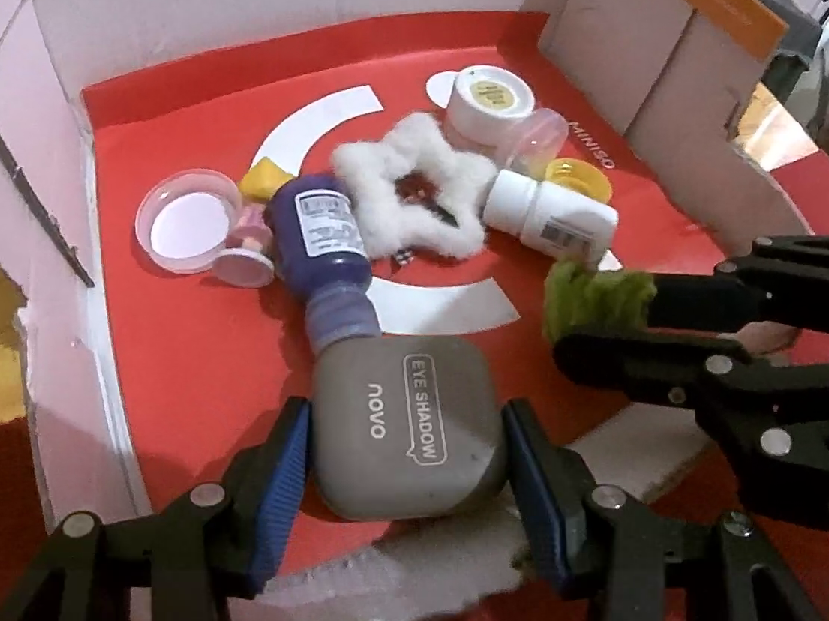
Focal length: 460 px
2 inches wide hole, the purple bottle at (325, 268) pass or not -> Yes
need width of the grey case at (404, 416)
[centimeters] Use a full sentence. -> The width of the grey case at (404, 416) is 4.6 centimeters.
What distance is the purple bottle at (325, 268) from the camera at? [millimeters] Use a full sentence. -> In camera coordinates, the purple bottle at (325, 268) has a depth of 128 millimeters.
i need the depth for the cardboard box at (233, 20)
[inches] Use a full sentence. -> The range from the camera to the cardboard box at (233, 20) is 6.5 inches.
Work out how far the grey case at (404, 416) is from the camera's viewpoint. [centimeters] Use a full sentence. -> From the lens, the grey case at (404, 416) is about 10.6 centimeters away.
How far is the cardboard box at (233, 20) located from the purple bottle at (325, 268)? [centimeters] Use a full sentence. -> The vector from the cardboard box at (233, 20) to the purple bottle at (325, 268) has a length of 13.0 centimeters.
